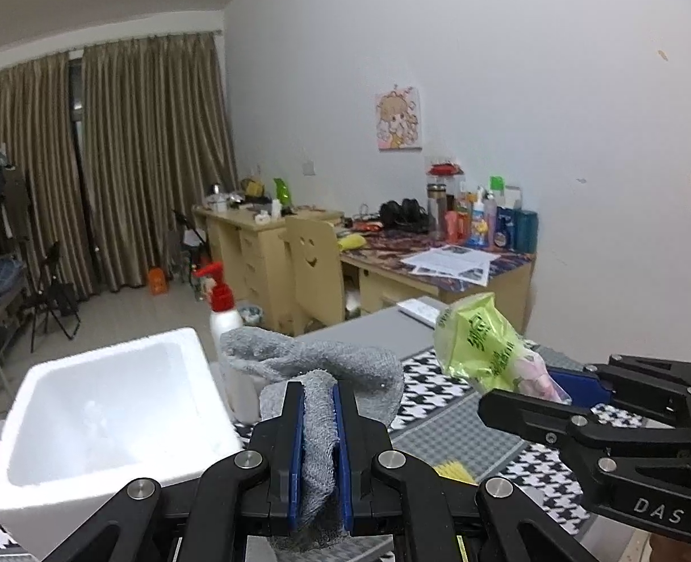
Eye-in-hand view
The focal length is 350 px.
Query: whether the white foam box @ (100, 416) is farther from the viewer than the grey towel @ (315, 359)
Result: yes
Query: Where along the depth axis is pixel (589, 238), counting from the camera (cm)?
Result: It's about 97.4 cm away.
Query: Which one is closer to the lens, pixel (525, 287) or pixel (242, 15), in this image?
Result: Pixel (525, 287), I think.
Query: So how far away from us is pixel (234, 187) in this picture (cm)?
Result: 366.5 cm or so.
Query: Where along the depth axis is pixel (503, 122), counting from the camera (cm)?
Result: Close to 113.6 cm.
